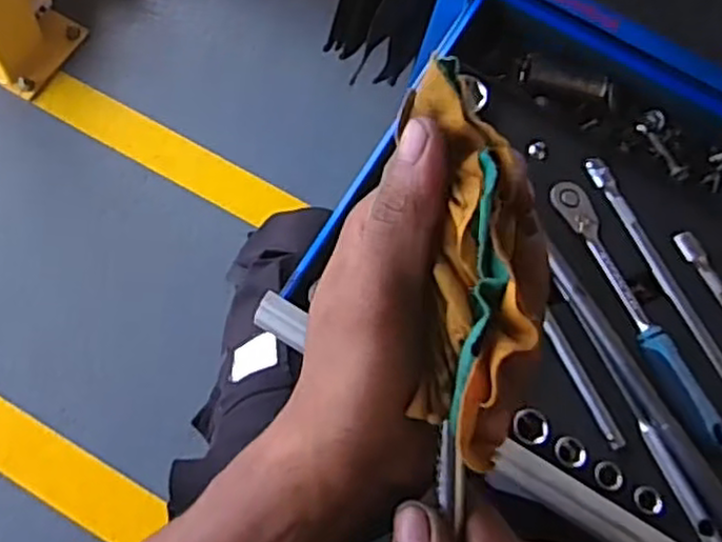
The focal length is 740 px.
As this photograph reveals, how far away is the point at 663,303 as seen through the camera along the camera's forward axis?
64.7 cm

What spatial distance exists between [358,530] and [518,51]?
22.00 inches

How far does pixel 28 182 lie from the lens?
60.59 inches

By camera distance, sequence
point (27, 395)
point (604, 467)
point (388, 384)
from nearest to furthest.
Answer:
point (388, 384)
point (604, 467)
point (27, 395)

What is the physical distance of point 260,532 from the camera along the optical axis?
1.033 feet

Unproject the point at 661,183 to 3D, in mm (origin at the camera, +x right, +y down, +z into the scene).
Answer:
(272, -81, 679)

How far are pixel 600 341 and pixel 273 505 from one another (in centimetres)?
39.1

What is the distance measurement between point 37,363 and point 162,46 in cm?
77.4

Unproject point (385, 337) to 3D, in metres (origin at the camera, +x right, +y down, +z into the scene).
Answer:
(0.008, 0.022, 0.255)

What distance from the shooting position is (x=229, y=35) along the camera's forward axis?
5.538ft

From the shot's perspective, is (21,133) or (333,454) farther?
(21,133)

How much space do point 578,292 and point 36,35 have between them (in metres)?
1.403

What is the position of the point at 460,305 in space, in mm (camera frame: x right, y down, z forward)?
(33, 11, 251)

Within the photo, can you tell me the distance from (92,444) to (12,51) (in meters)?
0.841

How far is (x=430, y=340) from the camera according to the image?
0.862 feet

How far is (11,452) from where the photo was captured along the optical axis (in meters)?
1.346

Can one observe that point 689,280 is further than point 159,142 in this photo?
No

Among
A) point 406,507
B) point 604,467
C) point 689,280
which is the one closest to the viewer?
point 406,507

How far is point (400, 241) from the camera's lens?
0.815 feet

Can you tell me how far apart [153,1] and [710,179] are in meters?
1.396

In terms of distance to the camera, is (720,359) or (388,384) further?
(720,359)

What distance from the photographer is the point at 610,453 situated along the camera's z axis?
0.588 meters

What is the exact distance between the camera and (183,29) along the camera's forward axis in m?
1.685
